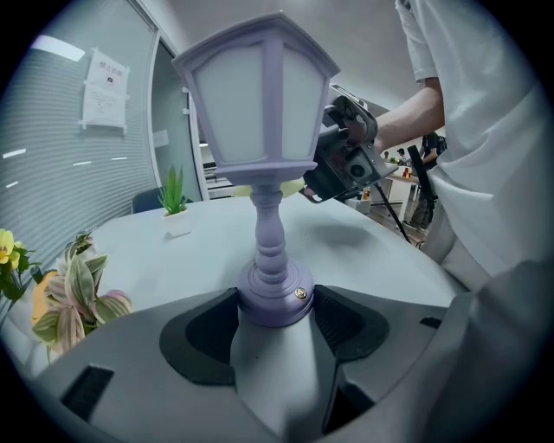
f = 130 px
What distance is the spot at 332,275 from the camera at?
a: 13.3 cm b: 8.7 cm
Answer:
a
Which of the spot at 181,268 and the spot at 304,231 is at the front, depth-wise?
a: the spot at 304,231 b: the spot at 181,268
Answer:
b
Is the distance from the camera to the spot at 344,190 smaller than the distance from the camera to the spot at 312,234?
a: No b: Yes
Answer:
b
